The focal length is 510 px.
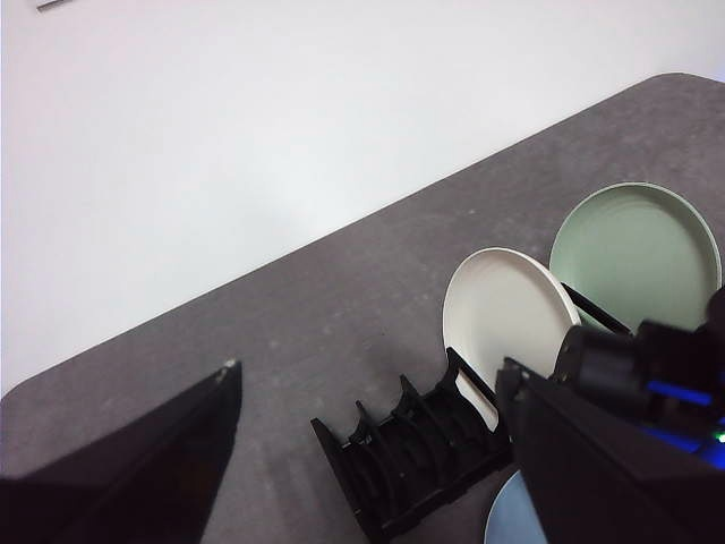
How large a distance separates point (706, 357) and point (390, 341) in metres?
0.47

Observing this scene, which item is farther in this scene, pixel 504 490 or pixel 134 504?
pixel 504 490

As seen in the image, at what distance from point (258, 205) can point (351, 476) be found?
49.5 cm

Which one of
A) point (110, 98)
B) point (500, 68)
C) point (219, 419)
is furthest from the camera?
point (500, 68)

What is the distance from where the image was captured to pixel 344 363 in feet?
2.31

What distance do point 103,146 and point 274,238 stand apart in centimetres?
29.9

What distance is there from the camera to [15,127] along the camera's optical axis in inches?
26.11

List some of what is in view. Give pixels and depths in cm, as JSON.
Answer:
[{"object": "rack", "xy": [419, 455], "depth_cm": 55.1}, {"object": "cream-white plate", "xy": [504, 312], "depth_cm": 54.5}]

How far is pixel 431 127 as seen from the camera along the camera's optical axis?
91.8 centimetres

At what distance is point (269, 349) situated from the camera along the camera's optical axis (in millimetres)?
759

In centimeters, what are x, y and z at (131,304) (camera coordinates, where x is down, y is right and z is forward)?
(5.2, -39.5, 85.5)

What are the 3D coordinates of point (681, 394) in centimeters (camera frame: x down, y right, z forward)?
(6.1, 15.5, 25.9)

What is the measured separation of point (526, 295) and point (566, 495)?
43.5 cm

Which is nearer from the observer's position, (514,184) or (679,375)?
(679,375)

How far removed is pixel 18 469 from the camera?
2.308ft

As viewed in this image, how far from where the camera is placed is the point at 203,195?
32.01 inches

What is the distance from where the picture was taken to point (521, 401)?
11.6 cm

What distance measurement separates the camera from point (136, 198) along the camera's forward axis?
773mm
